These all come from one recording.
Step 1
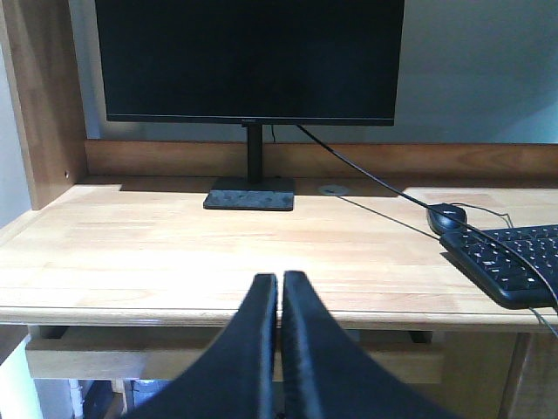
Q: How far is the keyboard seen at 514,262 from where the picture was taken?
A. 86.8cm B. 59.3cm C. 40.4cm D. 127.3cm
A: B
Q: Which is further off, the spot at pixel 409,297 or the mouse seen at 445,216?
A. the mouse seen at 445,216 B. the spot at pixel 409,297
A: A
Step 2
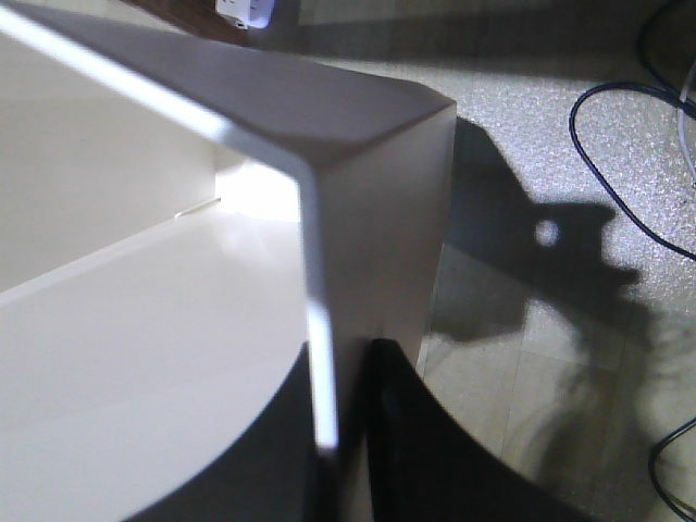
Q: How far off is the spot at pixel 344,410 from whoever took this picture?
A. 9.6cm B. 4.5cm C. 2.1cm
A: A
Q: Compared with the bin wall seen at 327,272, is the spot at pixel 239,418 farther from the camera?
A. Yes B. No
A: A
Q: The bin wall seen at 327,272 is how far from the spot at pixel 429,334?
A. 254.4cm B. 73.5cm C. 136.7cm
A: B
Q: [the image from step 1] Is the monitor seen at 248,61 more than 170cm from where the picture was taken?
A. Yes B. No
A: B
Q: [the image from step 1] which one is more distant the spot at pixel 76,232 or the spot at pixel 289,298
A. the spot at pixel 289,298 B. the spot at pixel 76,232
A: B
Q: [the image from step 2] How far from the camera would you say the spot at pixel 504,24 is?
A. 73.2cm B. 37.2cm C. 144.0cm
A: A
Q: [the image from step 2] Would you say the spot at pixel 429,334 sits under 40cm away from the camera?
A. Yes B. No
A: B
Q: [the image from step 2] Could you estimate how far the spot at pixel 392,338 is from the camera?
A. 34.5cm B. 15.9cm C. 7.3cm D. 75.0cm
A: B
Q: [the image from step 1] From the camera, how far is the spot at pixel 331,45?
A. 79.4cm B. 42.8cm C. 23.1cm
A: A
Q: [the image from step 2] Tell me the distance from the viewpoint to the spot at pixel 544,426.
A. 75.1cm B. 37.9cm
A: A
